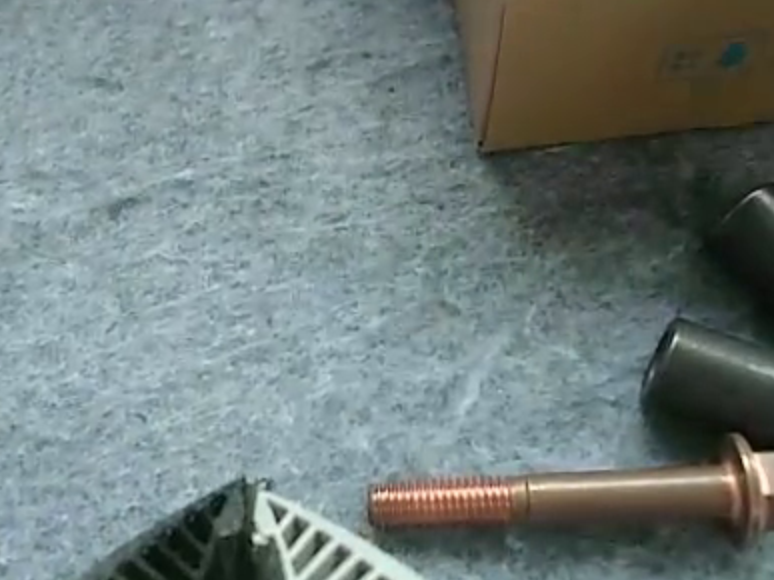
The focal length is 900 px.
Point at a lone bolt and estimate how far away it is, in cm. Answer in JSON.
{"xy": [587, 491], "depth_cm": 16.3}
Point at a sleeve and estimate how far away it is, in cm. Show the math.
Location: (757, 395)
Edge pixels: (740, 432), (771, 348)
Span in pixels = √((771 − 740)² + (432 − 348)²) = 90 px
Real span ≈ 1.7 cm
Distance = focal length × real span ÷ span in pixels = 900 × 1.7 ÷ 90 = 17.0 cm
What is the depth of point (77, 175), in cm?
21.1
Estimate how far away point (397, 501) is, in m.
0.168
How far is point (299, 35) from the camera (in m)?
0.218
